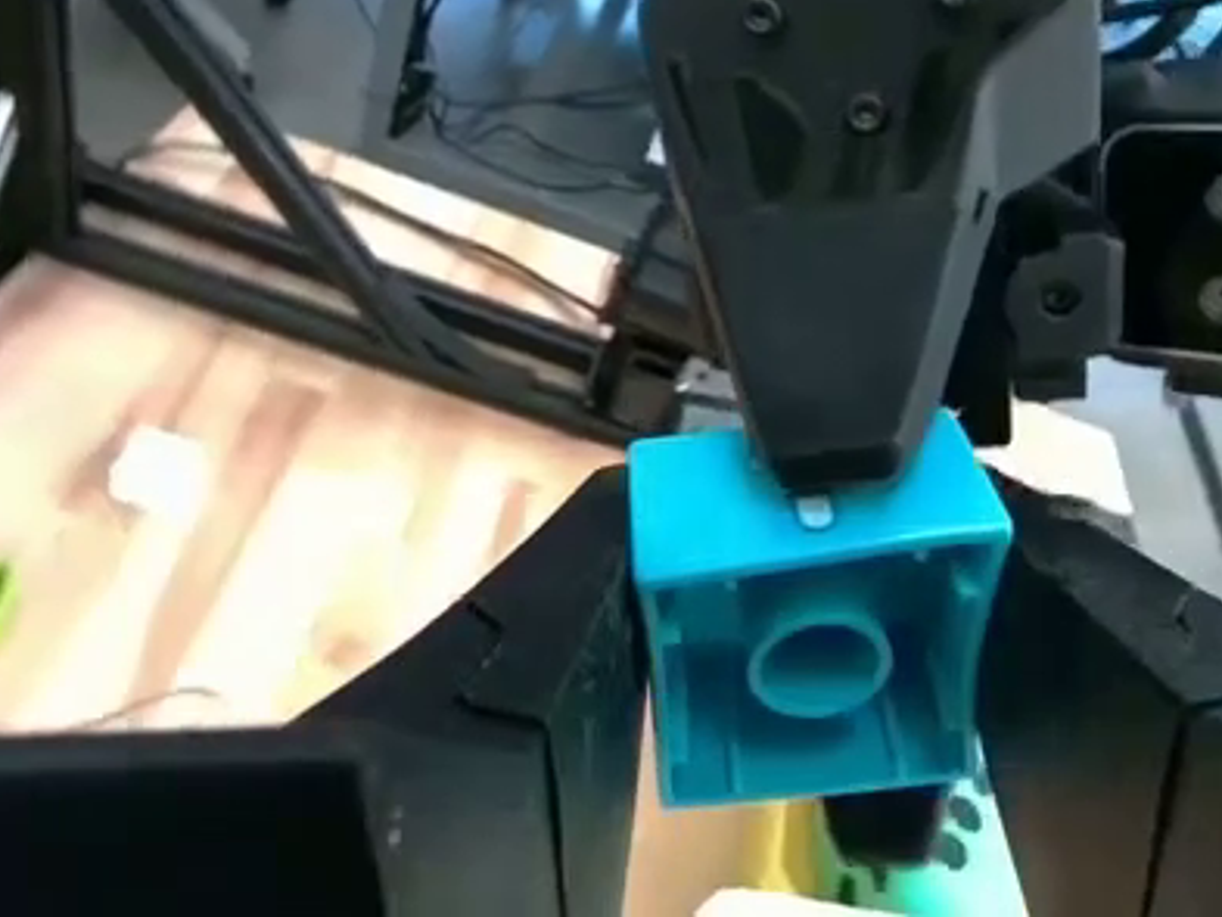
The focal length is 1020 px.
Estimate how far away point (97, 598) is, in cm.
46.5
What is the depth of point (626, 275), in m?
0.548
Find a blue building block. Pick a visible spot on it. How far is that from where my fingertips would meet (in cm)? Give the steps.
Where the fingertips would meet: pixel (816, 524), depth ≈ 10.9 cm
Blue building block: pixel (810, 610), depth ≈ 8.6 cm
Forward = object depth - fingertip depth = 8.6 - 10.9 = -2.3 cm
Right of the fingertips ≈ -0.3 cm
Down from the fingertips ≈ 0.3 cm
Distance = √(forward² + right² + down²) = √((-2.3)² + (-0.3)² + 0.3²) = 2.3 cm
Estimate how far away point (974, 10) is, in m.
0.121
